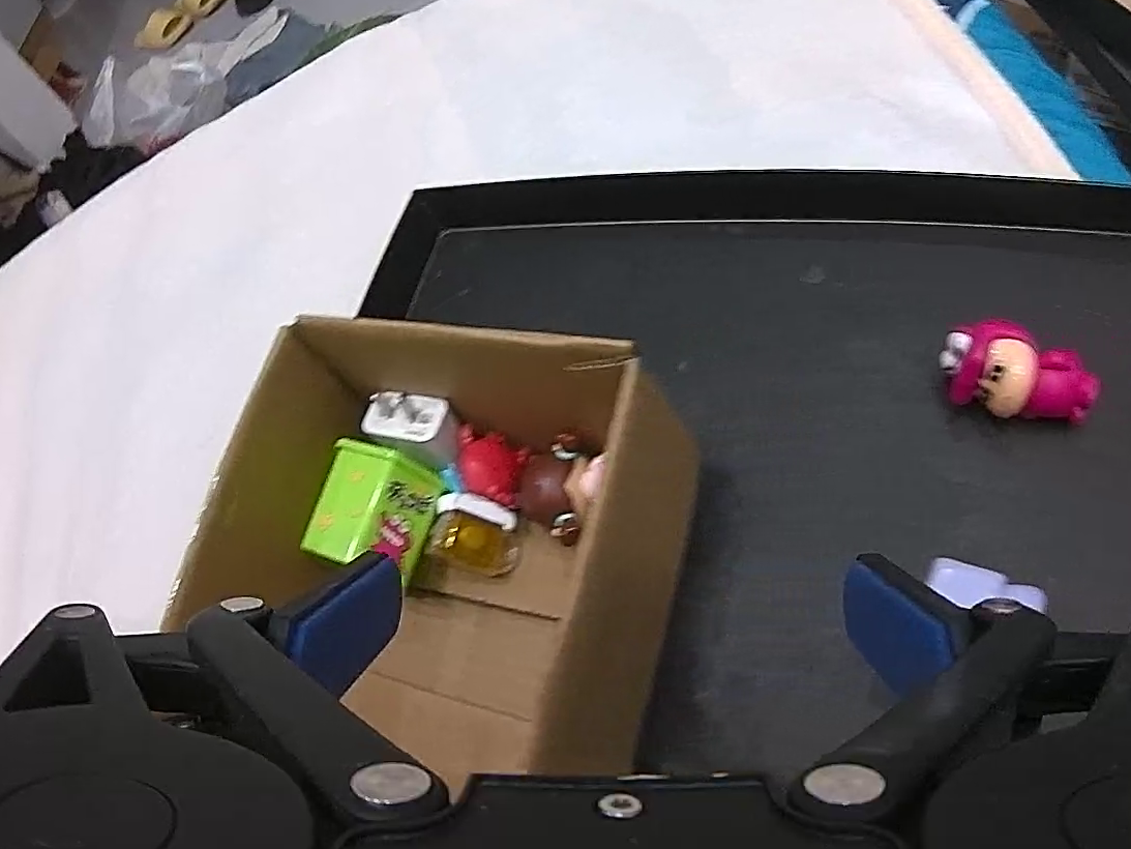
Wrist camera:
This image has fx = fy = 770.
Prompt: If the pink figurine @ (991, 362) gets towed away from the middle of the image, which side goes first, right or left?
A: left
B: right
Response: B

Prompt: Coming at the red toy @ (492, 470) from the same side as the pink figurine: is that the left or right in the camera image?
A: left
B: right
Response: B

